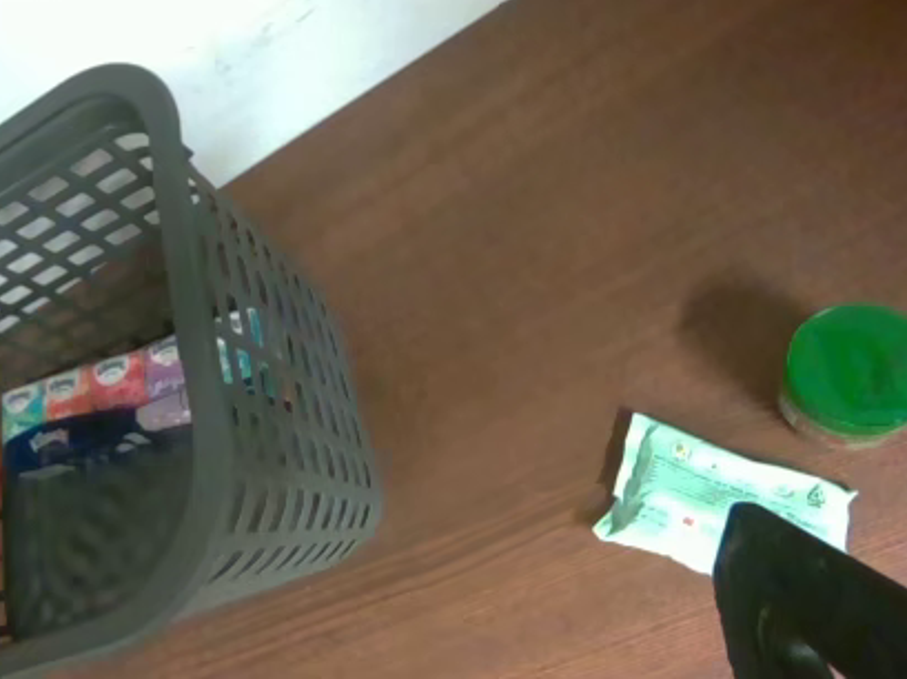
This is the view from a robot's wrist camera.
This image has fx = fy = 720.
Prompt: How long is a straight line from the fingertips to the container @ (861, 358) (mm)? Roughly is fine. Reply in plain English.
Response: Estimated at 378 millimeters.

